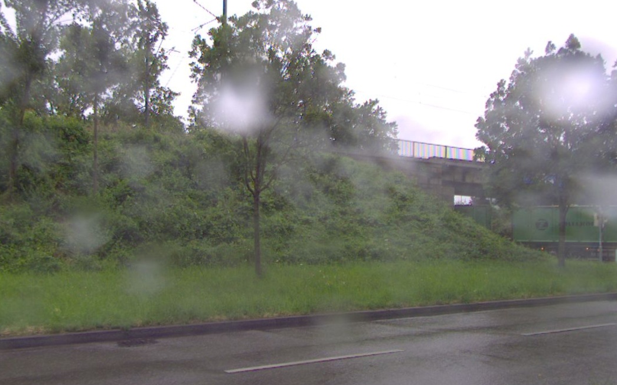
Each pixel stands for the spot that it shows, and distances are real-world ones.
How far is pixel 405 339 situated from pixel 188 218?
954 cm

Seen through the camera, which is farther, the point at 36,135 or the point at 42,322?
the point at 36,135

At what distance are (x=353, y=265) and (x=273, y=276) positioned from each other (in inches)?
191

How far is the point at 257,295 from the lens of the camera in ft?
38.2

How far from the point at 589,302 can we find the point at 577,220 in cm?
2717

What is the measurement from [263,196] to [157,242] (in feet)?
21.3

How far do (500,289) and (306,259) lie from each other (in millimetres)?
6234

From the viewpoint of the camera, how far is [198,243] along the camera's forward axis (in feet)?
58.2

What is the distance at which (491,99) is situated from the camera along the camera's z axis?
85.2ft

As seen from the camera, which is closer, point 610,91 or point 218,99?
point 218,99

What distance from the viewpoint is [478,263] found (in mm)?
21948

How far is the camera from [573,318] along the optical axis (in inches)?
484

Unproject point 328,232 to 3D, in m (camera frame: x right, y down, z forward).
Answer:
(0.72, 1.50, 23.19)

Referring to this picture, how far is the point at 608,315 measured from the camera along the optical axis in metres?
12.6

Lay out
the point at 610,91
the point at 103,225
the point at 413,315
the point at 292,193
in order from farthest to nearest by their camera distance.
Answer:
the point at 292,193, the point at 610,91, the point at 103,225, the point at 413,315

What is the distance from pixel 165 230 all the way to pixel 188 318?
9.38 m

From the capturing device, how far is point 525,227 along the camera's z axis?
146 feet

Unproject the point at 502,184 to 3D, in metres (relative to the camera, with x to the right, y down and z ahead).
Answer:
(7.68, -0.28, 25.10)

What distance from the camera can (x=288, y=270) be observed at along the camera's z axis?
1633 centimetres

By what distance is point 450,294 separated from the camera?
14844 mm

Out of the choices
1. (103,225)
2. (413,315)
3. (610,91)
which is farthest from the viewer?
(610,91)

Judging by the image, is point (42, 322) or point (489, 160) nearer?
point (42, 322)

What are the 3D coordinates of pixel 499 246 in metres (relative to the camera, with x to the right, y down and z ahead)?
(8.46, 2.39, 27.92)
